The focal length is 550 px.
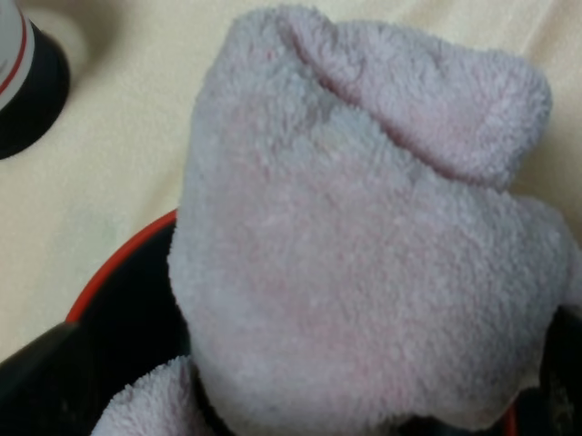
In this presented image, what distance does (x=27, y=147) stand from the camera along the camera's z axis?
1.011 ft

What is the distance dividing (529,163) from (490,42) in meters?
0.069

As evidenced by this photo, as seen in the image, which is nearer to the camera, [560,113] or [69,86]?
[560,113]

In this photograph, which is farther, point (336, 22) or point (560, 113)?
point (336, 22)

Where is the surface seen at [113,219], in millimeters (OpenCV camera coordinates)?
(-91, 2, 287)

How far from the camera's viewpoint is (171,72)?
31.0 cm

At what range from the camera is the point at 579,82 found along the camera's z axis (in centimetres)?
27.0

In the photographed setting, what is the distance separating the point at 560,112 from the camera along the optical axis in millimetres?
267

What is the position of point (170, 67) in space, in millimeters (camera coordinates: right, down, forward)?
(-67, -83, 311)

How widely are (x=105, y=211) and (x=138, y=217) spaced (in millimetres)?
19

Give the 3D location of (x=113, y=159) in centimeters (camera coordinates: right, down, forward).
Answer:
(-9.5, -3.0, 29.9)

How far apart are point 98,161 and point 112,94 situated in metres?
0.040

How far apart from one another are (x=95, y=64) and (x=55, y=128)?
4.4cm

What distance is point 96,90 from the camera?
0.314m

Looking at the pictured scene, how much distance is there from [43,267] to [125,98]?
0.331 feet

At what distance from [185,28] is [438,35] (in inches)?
5.52

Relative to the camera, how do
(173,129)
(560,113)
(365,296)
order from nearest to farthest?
(365,296) → (560,113) → (173,129)

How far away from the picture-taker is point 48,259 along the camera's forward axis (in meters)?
0.285

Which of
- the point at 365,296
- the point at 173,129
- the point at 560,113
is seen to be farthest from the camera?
the point at 173,129

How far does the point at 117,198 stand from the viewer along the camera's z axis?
0.954ft

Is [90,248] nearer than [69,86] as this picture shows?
Yes

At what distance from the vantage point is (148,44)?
319mm

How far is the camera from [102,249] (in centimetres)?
28.2
